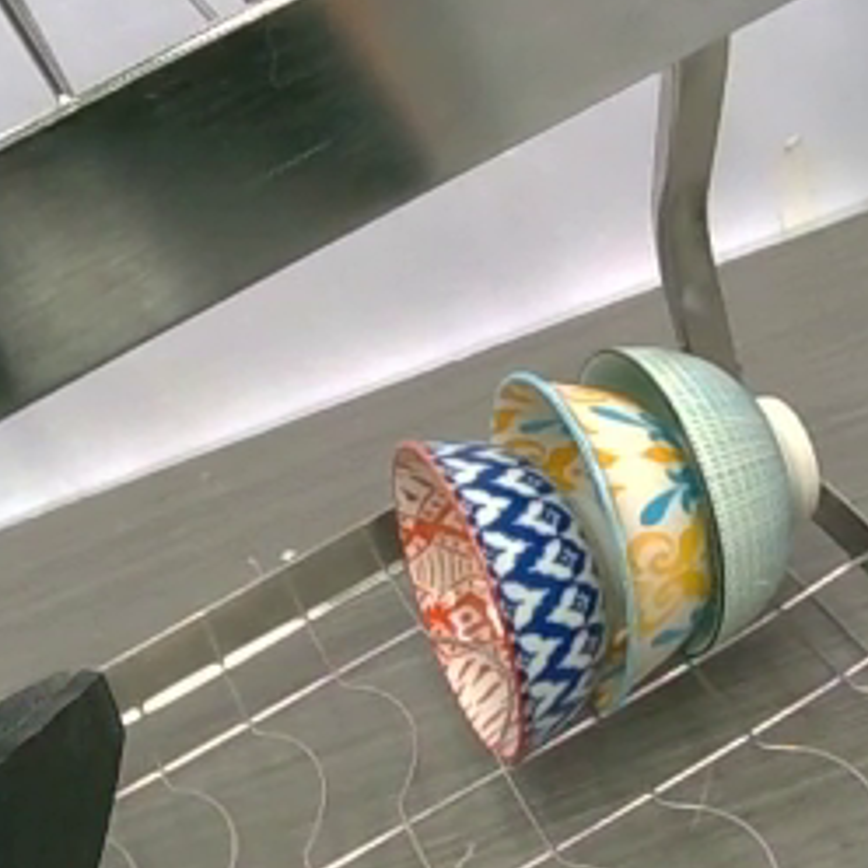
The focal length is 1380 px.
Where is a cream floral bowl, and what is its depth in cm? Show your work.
Position in the image: (617, 463)
Opposite edges: (567, 387), (675, 660)
Size in the image = sqrt((675 - 567)^2 + (660 - 387)^2) = 294 px
True size ≈ 9.7 cm
Depth = focal length * true size / size in the image = 1380 * 9.7 / 294 = 45.5 cm
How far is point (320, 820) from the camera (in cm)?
54.5
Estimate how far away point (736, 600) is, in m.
0.454
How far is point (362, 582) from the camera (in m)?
0.634
